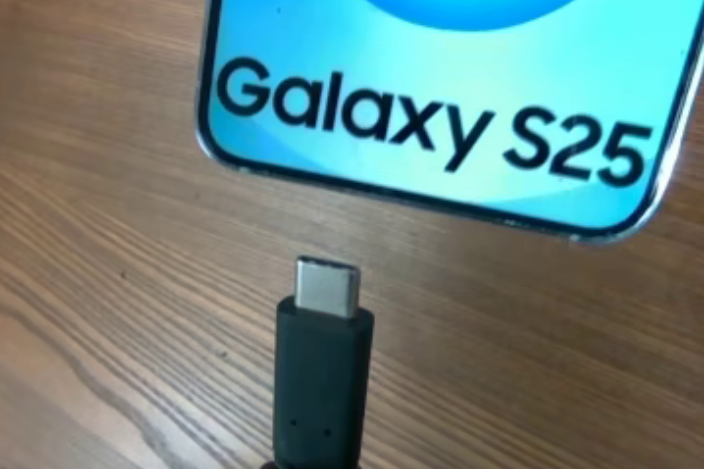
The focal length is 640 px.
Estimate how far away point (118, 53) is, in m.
0.47
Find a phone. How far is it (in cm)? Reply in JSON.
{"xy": [457, 48], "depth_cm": 8.9}
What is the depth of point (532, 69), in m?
0.09
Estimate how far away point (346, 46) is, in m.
0.09
